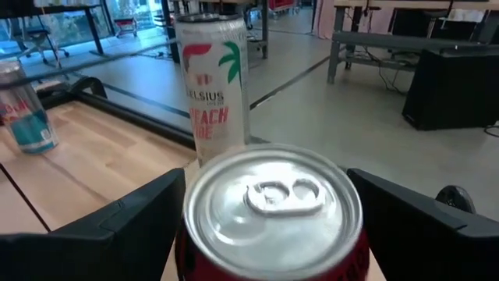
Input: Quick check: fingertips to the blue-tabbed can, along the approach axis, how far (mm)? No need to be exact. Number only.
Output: 262
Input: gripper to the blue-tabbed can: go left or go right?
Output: left
